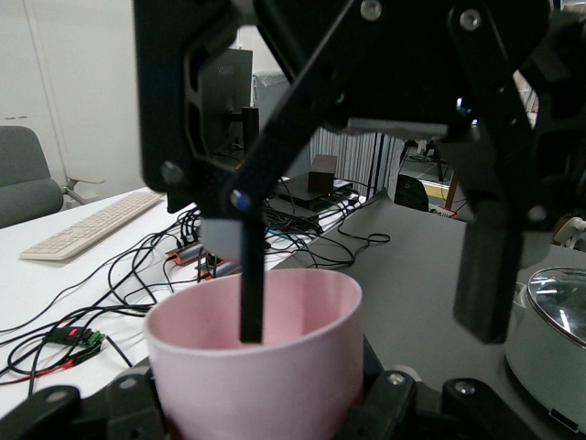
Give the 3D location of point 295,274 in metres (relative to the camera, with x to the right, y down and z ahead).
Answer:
(0.000, 0.020, 0.141)

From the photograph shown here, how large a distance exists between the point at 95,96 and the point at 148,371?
92.52 inches

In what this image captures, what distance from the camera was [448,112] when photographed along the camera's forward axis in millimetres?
113

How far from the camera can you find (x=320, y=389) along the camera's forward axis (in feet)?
0.32

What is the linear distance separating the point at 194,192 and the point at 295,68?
4.9cm

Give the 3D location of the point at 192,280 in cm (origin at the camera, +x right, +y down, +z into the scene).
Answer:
(-22.2, 12.3, 76.3)

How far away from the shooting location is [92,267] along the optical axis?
2.615 feet

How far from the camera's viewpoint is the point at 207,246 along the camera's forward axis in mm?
116

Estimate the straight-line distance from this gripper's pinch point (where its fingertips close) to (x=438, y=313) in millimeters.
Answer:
610

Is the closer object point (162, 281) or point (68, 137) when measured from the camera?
point (162, 281)

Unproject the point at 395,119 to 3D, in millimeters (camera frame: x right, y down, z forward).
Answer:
(31, -33, 111)

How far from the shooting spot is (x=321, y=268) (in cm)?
82.3

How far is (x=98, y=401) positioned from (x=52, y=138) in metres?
2.25

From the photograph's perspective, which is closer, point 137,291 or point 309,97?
point 309,97

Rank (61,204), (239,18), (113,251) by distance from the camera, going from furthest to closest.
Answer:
(61,204), (113,251), (239,18)

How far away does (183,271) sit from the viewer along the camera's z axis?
793 millimetres

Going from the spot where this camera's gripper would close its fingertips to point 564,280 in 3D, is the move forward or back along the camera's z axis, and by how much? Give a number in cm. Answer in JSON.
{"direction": "forward", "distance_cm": 38.4}

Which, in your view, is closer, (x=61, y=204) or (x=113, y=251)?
(x=113, y=251)

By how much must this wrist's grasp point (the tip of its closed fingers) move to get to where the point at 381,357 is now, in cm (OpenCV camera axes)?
(15.1, 15.9, 41.9)

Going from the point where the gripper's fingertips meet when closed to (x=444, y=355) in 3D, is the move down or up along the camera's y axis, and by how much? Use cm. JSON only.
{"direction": "down", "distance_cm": 15.8}

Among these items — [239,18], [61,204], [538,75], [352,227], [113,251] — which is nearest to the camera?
[239,18]

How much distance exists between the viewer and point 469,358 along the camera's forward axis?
23.15 inches

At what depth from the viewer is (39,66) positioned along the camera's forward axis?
1.78 metres

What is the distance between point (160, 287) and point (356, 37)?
2.405ft

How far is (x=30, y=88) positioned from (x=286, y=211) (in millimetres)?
1629

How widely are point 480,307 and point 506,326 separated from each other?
11 millimetres

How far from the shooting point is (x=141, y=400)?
0.10 m
